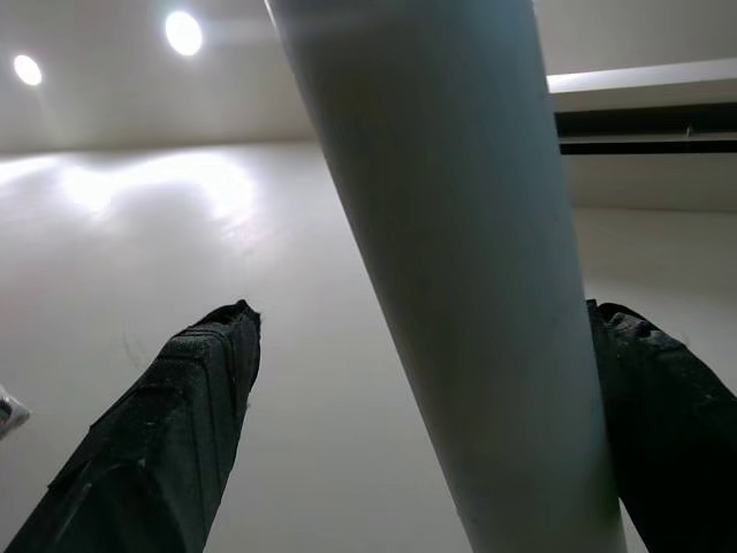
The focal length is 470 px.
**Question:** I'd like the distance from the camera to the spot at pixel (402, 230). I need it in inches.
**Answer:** approx. 2.6 in

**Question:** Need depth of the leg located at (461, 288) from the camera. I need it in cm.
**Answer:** approx. 6.5 cm

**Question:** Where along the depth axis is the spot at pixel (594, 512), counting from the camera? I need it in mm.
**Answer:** approx. 77 mm

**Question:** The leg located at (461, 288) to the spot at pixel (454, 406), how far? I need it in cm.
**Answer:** approx. 2.0 cm

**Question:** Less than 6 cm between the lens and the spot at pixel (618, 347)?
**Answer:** nope

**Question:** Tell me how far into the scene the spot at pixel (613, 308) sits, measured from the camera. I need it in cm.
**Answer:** approx. 8.2 cm

